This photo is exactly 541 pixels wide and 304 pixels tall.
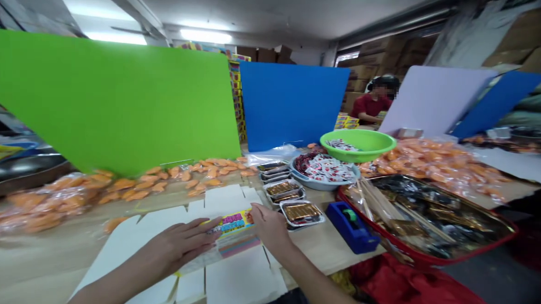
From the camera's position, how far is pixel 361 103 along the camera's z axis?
5.615ft

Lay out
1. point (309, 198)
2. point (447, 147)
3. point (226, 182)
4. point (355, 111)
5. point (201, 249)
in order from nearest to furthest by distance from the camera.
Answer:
point (201, 249) → point (309, 198) → point (226, 182) → point (447, 147) → point (355, 111)

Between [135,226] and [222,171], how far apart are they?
0.361 m

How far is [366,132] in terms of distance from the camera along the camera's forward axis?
2.594ft

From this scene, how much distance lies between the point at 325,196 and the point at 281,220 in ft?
1.148

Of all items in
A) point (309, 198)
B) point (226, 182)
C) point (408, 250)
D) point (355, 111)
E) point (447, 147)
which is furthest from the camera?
point (355, 111)

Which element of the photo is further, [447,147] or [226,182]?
[447,147]

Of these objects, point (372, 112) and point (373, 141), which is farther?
point (372, 112)

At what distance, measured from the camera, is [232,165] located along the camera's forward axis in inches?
29.09

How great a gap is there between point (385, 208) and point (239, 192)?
0.505 metres

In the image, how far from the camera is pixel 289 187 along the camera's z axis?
0.513 m

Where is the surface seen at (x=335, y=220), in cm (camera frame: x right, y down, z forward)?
(19.7, 27.6, 42.8)

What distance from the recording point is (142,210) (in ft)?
1.541

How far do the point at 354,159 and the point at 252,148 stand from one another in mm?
574

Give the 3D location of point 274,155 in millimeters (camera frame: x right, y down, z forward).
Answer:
(24, 35, 922)

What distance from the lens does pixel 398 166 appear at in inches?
27.09

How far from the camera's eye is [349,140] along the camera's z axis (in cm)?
81.7

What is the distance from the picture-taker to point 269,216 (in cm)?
27.9

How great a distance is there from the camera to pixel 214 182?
61.6 centimetres

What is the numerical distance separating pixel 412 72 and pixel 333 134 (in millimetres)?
575

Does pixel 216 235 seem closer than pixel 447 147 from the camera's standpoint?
Yes

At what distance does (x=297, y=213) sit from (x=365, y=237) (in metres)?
0.175

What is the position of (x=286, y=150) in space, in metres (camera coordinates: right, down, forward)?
(0.102, -0.009, 0.955)
